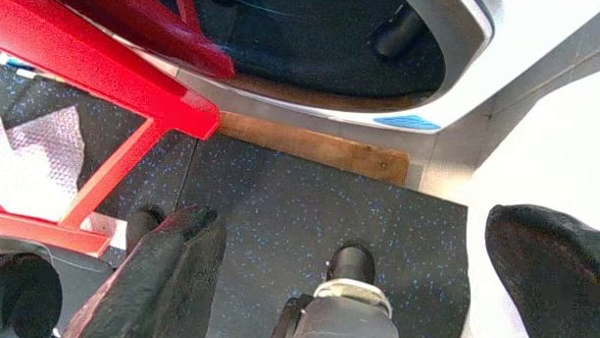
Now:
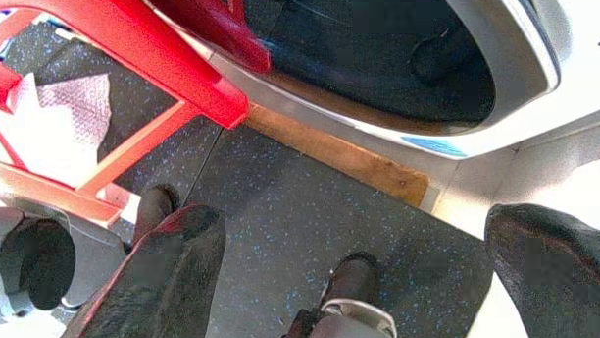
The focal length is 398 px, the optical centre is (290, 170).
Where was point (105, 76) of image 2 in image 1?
[73, 108]
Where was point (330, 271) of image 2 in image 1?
[326, 263]
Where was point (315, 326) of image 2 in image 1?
[304, 311]
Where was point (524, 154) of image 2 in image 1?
[497, 118]
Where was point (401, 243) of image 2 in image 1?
[391, 223]
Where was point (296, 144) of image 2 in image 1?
[273, 144]
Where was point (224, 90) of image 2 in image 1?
[191, 102]
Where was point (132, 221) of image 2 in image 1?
[122, 247]
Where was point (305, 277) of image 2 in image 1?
[302, 274]
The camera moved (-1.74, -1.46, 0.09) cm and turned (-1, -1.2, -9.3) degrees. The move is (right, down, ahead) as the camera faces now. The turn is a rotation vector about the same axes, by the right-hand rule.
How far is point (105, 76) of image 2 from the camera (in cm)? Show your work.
Match in image 1: (73, 108)
Lens distortion: small
Corrected for the turn = (73, 108) rotated by (1, 1.2, 9.3) degrees = (96, 68)
Disparity in x = 96 − 105 = -9 px, too small to triangulate
Estimated depth ≈ 73.3 cm
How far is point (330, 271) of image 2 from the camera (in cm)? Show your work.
Match in image 1: (326, 263)
Lens distortion: small
Corrected for the turn = (326, 263) rotated by (1, 1.2, 9.3) degrees = (319, 261)
Disparity in x = 319 − 330 = -11 px
Pixels from centre = 319 − 290 = 29 px
Depth = (focal length × move right − pixels from centre × move ahead) ÷ disparity = (398 × (-1.74) − 29 × 0.09) ÷ (-11) = (-692.52 − 2.61) ÷ (-11) = -695.13 ÷ (-11) = 63.2 cm
